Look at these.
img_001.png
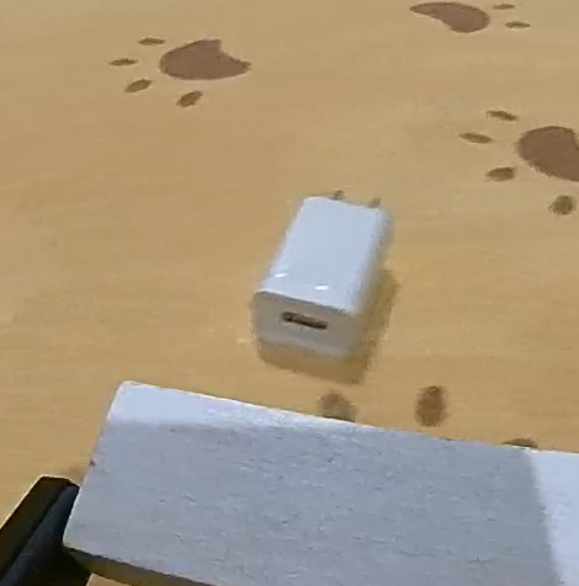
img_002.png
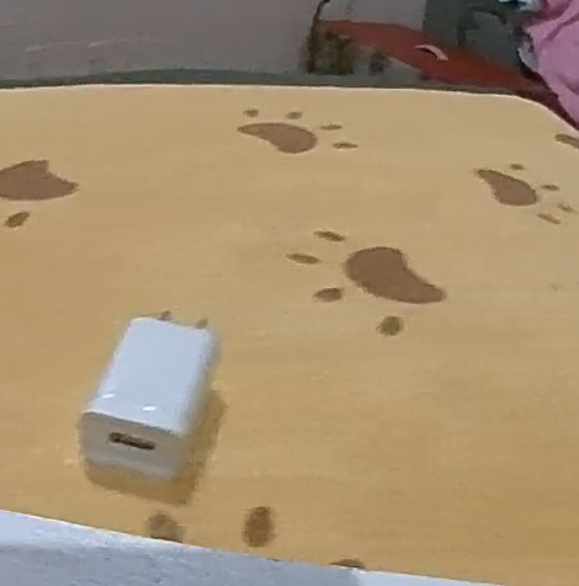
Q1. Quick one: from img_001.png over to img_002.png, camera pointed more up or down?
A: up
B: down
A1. A

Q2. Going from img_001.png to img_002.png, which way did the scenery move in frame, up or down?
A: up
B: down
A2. B

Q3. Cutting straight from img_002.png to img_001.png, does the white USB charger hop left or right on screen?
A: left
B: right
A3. B

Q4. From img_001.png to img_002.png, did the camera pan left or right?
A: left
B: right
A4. B

